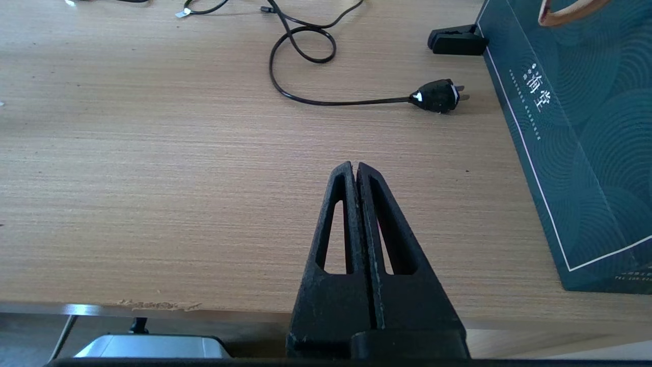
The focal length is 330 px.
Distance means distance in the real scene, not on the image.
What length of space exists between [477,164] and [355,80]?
144 millimetres

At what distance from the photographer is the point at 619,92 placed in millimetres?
201

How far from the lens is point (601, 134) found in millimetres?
213

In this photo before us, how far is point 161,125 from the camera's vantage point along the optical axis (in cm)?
30.0

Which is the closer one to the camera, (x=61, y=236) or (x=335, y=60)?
(x=61, y=236)

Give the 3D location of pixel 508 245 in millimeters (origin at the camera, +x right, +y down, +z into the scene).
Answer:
(137, 46, 250)

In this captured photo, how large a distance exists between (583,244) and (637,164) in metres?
0.064

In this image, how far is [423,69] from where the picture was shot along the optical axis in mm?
347

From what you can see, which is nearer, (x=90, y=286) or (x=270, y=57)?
(x=90, y=286)

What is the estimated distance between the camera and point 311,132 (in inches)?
11.79

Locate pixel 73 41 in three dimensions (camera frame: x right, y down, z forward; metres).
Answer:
(-0.279, -0.157, 0.356)

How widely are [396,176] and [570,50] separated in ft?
0.511

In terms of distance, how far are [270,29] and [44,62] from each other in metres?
0.237

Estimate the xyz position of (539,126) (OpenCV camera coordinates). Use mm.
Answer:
(174, -49, 270)

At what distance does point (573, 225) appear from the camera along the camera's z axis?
0.764 ft

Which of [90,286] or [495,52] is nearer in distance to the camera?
[90,286]

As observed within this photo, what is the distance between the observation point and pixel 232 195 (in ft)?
0.867

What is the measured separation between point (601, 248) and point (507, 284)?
62mm

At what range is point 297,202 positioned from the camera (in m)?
0.263

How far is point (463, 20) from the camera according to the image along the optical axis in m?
0.396

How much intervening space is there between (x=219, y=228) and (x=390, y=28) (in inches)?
11.62
